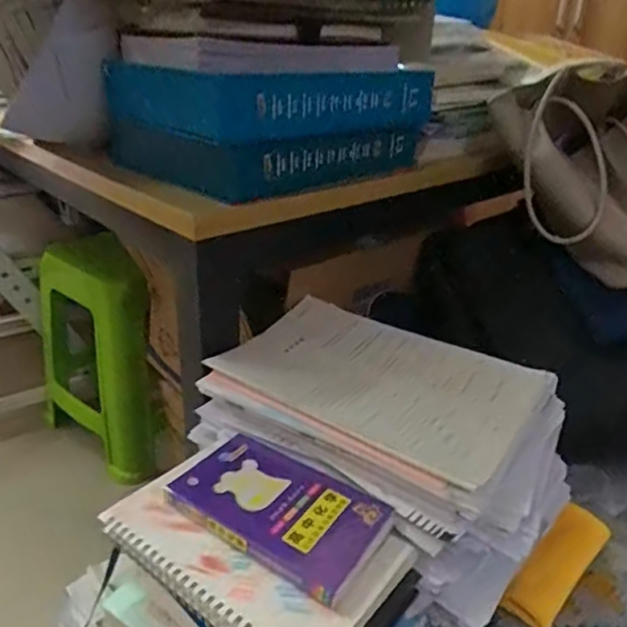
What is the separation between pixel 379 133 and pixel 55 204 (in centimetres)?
81.5

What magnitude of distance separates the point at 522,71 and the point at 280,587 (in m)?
0.88

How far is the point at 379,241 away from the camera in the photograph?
0.77 metres

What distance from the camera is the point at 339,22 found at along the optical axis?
609mm

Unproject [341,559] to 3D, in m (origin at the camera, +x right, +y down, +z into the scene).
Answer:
(0.021, 0.183, 0.427)

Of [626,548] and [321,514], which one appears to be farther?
[626,548]

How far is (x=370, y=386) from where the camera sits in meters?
0.58

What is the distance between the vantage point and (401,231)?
2.558ft

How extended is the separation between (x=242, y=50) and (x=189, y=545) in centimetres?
44.2

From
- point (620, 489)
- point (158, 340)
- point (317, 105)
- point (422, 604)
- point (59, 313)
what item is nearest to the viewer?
point (422, 604)

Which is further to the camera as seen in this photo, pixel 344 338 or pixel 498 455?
pixel 344 338

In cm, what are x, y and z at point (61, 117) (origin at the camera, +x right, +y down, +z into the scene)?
(-31.3, -24.3, 71.5)

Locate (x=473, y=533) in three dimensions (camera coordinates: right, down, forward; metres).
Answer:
(0.127, 0.173, 0.454)

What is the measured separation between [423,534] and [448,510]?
2.8 centimetres

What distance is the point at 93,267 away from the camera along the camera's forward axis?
45.89 inches

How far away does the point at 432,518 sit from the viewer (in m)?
0.46

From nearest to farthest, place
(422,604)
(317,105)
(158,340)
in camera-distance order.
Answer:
(422,604) → (317,105) → (158,340)

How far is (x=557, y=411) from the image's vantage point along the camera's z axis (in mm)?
588

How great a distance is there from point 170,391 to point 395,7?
2.587 feet

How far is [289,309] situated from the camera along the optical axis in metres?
0.74

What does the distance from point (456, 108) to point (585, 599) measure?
66.5 cm

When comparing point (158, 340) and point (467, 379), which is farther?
point (158, 340)

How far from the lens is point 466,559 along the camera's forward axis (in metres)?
0.46
